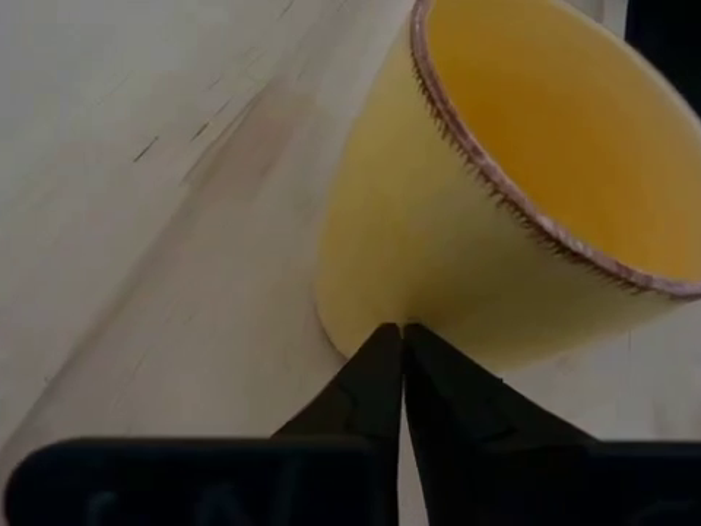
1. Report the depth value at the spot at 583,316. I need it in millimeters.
Approx. 84 millimeters
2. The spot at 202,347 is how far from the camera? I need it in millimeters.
Approx. 148 millimeters
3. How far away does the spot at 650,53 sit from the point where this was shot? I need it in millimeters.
Approx. 149 millimeters
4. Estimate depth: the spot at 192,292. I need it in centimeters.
Approx. 15.4 centimeters
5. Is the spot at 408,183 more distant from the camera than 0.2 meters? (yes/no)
No
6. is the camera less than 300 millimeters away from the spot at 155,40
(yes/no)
Yes
